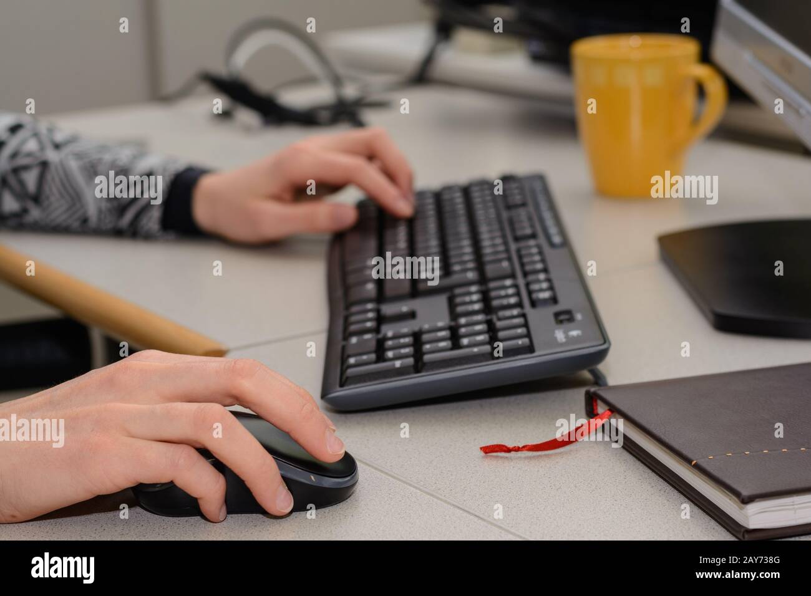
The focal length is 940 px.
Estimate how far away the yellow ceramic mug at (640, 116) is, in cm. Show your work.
Edges: (649, 34), (649, 197)
Actual span ~ 15.8 cm
Apparent span = 197 - 34 = 163 px
Depth = focal length * actual span / apparent span = 940 * 15.8 / 163 = 91.1 cm
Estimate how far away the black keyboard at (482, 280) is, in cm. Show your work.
Edges: (321, 384), (607, 333)
Actual span ~ 19.1 cm
Apparent span = sqrt((607 - 321)**2 + (384 - 333)**2) = 291 px
Depth = focal length * actual span / apparent span = 940 * 19.1 / 291 = 61.7 cm
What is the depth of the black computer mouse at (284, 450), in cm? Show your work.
Edges: (131, 489), (358, 479)
Actual span ~ 10.9 cm
Apparent span = sqrt((358 - 131)**2 + (489 - 479)**2) = 227 px
Depth = focal length * actual span / apparent span = 940 * 10.9 / 227 = 45.1 cm
